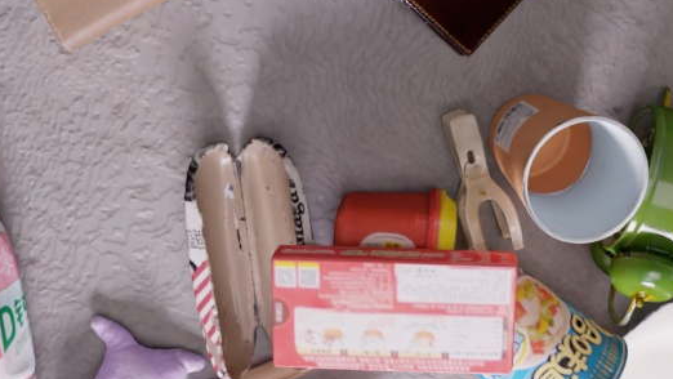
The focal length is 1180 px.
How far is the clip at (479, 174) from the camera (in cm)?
81.4
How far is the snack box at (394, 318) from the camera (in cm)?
74.4
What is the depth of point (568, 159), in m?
0.72
